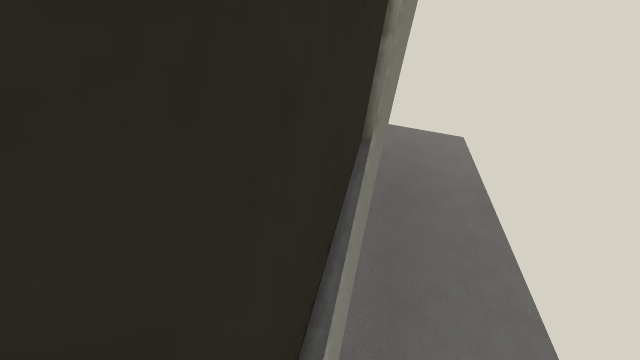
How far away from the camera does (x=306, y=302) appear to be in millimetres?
1459

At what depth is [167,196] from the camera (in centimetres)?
22.2

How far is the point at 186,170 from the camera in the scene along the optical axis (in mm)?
239

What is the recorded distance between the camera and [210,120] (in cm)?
25.8

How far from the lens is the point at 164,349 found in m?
0.264

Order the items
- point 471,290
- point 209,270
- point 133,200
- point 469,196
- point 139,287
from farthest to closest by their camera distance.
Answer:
point 469,196, point 471,290, point 209,270, point 139,287, point 133,200

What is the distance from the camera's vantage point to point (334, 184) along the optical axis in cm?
157.7

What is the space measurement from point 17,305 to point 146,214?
0.269ft

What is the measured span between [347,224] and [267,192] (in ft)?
7.711

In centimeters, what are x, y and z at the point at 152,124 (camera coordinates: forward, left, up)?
(19.1, 12.4, 4.1)

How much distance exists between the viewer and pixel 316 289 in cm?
193.5

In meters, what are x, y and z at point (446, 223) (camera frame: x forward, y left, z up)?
(2.863, -1.406, -0.483)

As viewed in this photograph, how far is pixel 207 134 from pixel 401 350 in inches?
82.55

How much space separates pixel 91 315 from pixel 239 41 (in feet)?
0.889

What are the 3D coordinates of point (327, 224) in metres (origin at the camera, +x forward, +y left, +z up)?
(1.687, -0.049, -0.291)

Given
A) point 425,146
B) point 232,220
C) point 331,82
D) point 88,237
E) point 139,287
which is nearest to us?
point 88,237

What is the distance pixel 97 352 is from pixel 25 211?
0.125m

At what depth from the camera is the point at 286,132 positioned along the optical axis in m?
0.492

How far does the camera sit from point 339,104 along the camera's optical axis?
1.077 meters

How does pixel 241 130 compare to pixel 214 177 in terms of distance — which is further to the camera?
pixel 241 130

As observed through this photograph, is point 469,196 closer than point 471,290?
No

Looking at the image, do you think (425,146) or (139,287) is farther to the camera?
(425,146)

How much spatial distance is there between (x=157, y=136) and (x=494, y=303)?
271.7 centimetres
